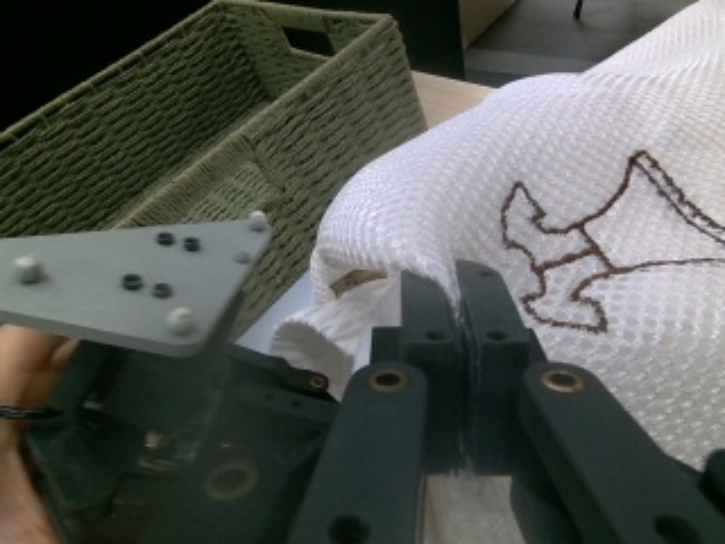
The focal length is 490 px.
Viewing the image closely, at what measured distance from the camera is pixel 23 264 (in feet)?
0.374

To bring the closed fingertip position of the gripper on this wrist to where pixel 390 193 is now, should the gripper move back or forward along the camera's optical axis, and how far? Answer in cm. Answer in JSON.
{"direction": "forward", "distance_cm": 2.6}

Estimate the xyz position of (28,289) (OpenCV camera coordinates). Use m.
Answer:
(-0.073, 0.004, 0.114)

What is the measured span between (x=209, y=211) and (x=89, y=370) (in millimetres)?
196

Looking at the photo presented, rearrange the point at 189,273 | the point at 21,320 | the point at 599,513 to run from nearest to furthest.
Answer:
the point at 599,513 < the point at 21,320 < the point at 189,273

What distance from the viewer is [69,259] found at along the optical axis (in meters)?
0.125

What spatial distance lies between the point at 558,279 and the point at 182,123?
19.79 inches

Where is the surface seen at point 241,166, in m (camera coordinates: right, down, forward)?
(-0.077, -0.068, 0.325)

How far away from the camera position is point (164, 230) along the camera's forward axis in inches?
5.67

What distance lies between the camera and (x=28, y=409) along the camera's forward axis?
0.495 feet

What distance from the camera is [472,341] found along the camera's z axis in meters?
0.080

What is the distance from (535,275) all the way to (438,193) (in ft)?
0.122

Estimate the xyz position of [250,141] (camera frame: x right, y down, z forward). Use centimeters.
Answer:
(-7.1, -8.3, 32.2)

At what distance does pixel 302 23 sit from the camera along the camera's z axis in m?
0.441

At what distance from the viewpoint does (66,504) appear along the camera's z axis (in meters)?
0.138

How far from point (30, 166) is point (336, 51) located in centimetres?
29.1

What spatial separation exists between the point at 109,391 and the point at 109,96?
42.7cm

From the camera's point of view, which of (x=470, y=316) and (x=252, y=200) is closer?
(x=470, y=316)

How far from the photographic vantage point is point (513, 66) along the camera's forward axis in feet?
5.499

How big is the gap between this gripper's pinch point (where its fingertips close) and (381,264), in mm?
18

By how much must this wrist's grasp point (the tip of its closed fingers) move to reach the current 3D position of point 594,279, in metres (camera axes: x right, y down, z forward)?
(0.043, -0.004, 0.015)

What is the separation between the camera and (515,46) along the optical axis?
1.751m

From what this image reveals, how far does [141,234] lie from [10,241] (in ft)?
0.094

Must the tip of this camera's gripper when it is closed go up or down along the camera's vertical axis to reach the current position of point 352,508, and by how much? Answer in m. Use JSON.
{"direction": "down", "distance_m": 0.017}

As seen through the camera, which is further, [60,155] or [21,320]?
[60,155]

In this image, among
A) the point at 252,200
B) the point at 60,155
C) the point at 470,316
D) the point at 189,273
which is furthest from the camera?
the point at 60,155

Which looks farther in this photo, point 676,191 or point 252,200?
point 252,200
